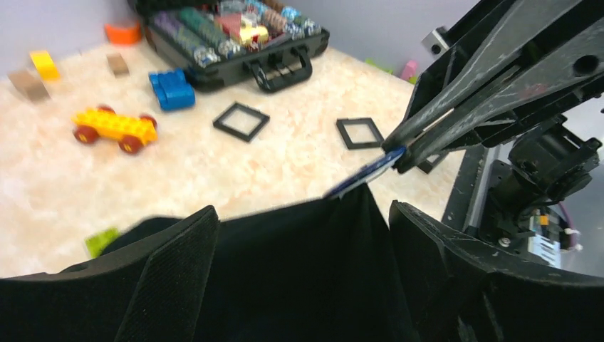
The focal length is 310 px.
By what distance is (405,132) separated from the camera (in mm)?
131

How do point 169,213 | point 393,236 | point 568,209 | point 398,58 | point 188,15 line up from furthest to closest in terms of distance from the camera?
point 398,58 > point 188,15 > point 568,209 > point 169,213 > point 393,236

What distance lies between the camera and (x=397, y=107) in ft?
2.07

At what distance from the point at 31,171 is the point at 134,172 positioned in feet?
0.40

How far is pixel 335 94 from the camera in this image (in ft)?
2.05

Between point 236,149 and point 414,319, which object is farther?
point 236,149

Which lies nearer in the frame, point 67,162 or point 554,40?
point 554,40

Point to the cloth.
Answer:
(285, 271)

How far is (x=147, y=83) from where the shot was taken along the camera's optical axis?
21.70 inches

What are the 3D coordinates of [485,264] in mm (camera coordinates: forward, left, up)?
(75, -44, -23)

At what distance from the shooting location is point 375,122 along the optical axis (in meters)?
0.58

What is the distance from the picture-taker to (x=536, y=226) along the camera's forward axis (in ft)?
1.54

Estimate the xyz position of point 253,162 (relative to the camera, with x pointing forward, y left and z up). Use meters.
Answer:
(0.468, 0.081, 0.014)

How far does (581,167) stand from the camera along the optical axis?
1.203ft

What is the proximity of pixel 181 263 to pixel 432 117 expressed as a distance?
0.369ft

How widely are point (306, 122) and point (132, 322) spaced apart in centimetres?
49.3

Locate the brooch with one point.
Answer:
(363, 173)

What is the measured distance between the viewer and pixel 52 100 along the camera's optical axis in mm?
482

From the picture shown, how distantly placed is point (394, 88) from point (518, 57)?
0.58 meters
